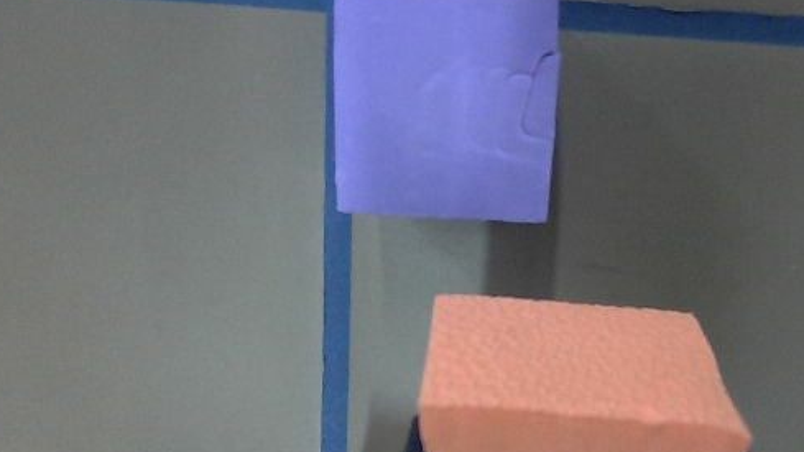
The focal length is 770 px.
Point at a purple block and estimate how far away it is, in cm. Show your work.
Pixel: (446, 69)
Edges: (333, 97), (555, 107)
Apparent size = √((555 - 333)² + (107 - 97)²) = 222 px
Real size ≈ 6.1 cm
Distance from the camera = focal length · real size / apparent size = 770 · 6.1 / 222 = 21.2 cm
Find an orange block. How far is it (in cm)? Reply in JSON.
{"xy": [586, 431], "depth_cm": 13.4}
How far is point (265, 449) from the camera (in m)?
0.298
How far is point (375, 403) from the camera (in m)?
0.293
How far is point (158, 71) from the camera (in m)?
0.268
